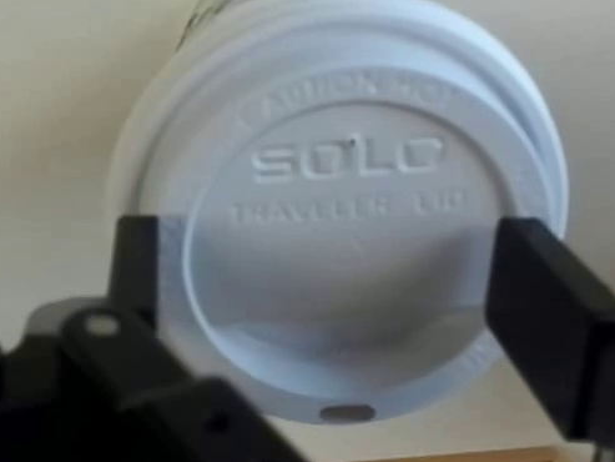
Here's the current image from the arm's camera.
The straight-line distance between the white paper cup lid at (x=357, y=157) and the surface at (x=100, y=370) is 7.2 centimetres.
The image puts the surface at (x=100, y=370) at a depth of 11.1 centimetres.
Of the white paper cup lid at (x=357, y=157) and the surface at (x=584, y=302), the one with the larger depth is the white paper cup lid at (x=357, y=157).
Between the surface at (x=184, y=267) and the surface at (x=598, y=139), the one that comes first in depth is the surface at (x=184, y=267).
The surface at (x=569, y=319) sits 14.3 centimetres from the camera.
Of the two, the surface at (x=149, y=378) and the surface at (x=554, y=23), the one nearest the camera is the surface at (x=149, y=378).
